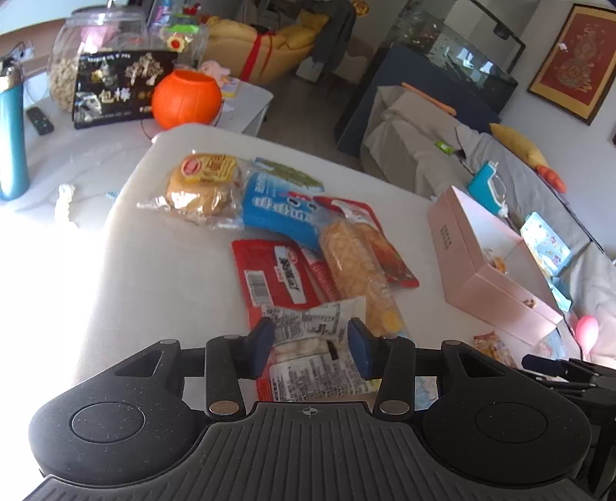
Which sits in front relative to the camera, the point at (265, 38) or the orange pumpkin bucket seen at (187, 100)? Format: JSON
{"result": "orange pumpkin bucket seen at (187, 100)"}

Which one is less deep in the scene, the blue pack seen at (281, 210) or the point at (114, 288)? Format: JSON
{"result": "point at (114, 288)"}

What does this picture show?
A black gripper reaches over a white table scattered with packaged snacks, with a pink box to the right and a sofa in the background.

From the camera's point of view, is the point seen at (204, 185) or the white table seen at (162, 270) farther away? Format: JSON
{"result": "point seen at (204, 185)"}

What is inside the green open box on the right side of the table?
The box is pink, not green.

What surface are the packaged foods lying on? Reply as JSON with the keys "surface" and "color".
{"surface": "table", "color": "white"}

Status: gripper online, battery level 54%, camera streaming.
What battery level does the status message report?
54%

